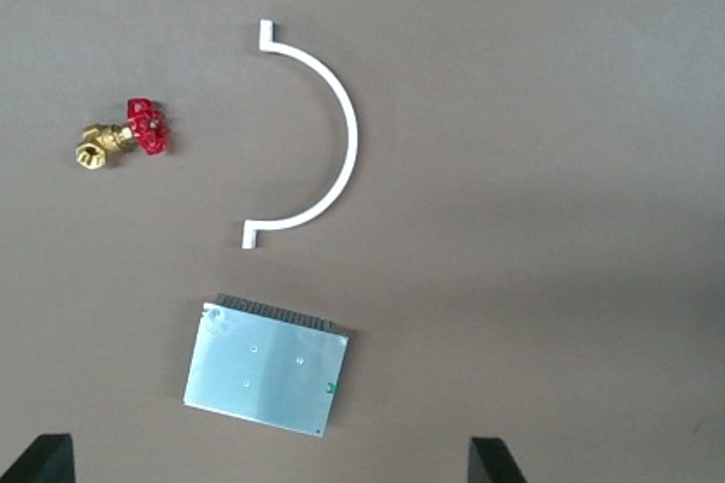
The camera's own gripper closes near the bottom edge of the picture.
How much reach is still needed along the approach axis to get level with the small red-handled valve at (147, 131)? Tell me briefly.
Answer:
41 cm or so.
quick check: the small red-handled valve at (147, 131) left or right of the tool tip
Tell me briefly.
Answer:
Hmm, left.
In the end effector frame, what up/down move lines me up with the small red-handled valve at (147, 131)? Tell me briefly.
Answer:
It's 10 cm up.
